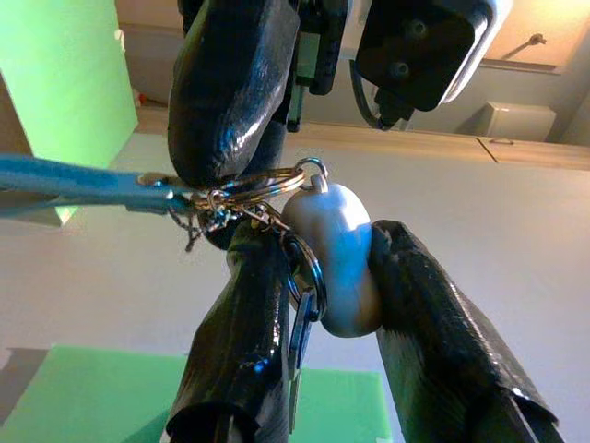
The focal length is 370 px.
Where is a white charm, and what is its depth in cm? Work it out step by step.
Position in the image: (326, 214)
Endpoints: (311, 183), (370, 333)
Apparent span = √((370 − 311)² + (333 − 183)²) = 161 px
Actual span ≈ 3.8 cm
Depth = focal length × actual span / apparent span = 370 × 3.8 / 161 = 8.7 cm
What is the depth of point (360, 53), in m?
0.15
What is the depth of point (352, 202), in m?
0.09
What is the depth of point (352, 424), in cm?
47.4
